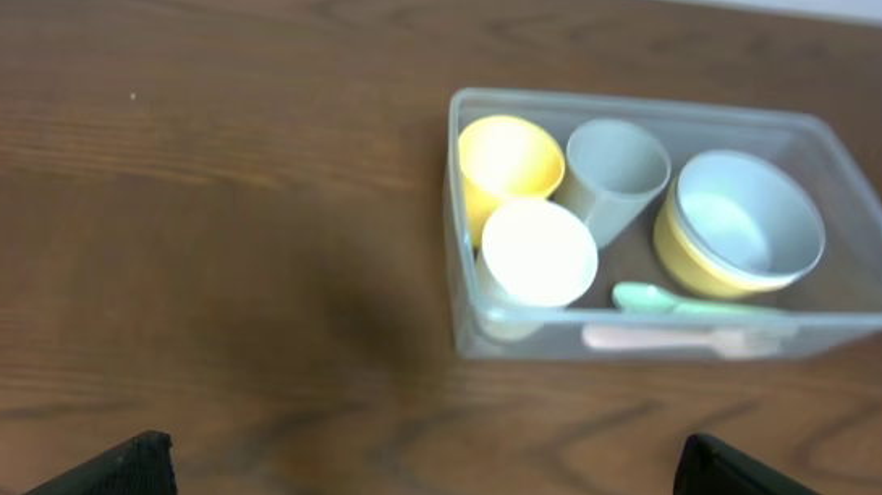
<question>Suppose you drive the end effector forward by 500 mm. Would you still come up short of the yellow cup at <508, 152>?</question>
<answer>nope</answer>
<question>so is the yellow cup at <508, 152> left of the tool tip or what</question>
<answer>nope</answer>
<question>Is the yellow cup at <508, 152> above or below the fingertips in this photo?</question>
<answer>above</answer>
